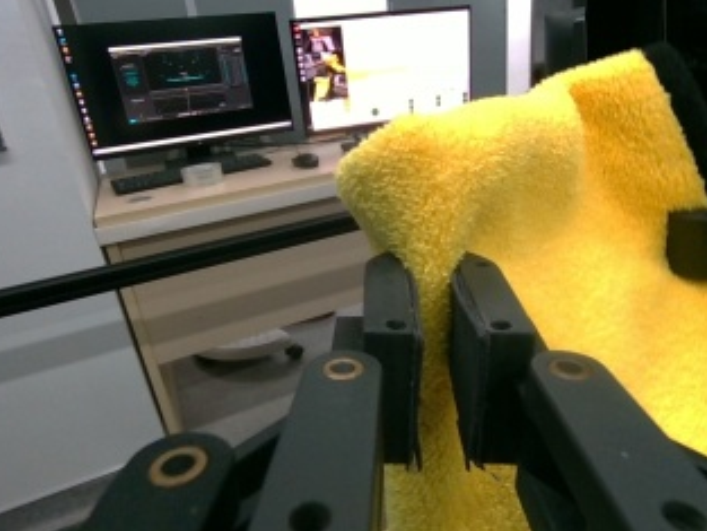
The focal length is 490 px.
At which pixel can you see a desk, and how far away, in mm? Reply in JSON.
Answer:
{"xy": [236, 197], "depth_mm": 1244}

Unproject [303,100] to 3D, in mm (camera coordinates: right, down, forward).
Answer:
(-162, -546, 1632)

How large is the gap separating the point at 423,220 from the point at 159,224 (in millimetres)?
1174

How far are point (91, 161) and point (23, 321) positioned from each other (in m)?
0.51

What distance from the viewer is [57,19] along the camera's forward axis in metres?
1.50

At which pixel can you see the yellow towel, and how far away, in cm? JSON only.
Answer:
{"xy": [577, 220], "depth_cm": 14.8}

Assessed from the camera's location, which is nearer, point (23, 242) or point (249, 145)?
point (23, 242)

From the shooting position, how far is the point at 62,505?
1.28 metres

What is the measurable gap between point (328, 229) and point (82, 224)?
564 mm

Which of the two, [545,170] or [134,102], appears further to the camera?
[134,102]

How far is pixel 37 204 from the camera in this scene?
107.3 centimetres

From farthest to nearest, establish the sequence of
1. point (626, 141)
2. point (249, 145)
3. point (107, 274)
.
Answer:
point (249, 145)
point (107, 274)
point (626, 141)

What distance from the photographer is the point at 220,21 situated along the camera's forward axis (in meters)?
1.48

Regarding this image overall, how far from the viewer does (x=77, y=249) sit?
113.2 centimetres

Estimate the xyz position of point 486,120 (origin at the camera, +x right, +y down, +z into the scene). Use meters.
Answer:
(0.032, -0.035, 0.116)

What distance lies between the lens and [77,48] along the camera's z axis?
1.37 metres

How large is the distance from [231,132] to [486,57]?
2.57m

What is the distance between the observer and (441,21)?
1.64 m

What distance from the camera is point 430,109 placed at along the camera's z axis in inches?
69.08
